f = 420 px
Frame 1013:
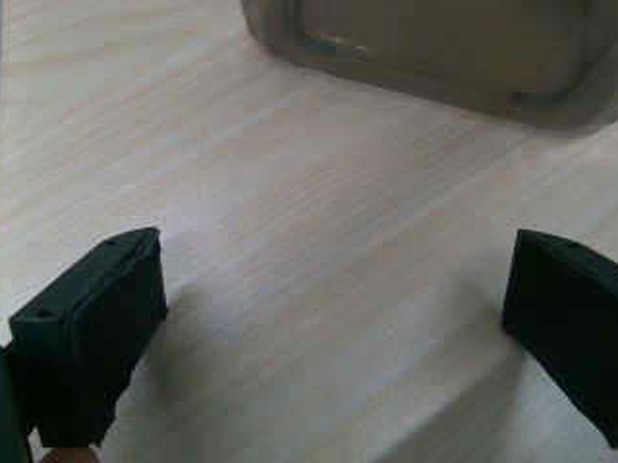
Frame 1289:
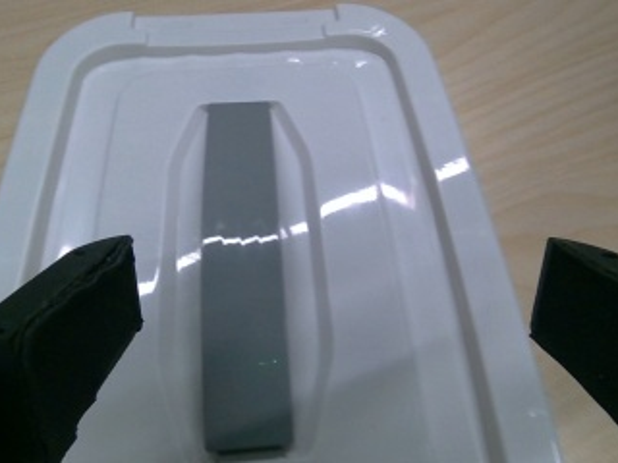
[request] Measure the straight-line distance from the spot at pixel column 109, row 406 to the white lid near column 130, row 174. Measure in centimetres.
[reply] 8.2
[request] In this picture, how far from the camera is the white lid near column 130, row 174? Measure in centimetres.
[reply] 15.8
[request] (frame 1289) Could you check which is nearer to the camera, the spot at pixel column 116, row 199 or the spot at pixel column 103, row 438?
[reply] spot at pixel column 103, row 438
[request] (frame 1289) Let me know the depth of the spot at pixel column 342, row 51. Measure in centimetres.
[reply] 19.1
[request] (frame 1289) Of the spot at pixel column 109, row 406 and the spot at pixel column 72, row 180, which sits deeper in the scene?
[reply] spot at pixel column 72, row 180
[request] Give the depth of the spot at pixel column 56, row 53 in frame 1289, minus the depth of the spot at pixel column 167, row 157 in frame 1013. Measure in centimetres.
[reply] 5.2
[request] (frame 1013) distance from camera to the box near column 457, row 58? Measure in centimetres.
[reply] 14.4
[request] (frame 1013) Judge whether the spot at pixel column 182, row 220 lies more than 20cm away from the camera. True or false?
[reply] false
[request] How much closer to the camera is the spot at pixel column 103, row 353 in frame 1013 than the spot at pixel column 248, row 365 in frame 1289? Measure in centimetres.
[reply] 5.4
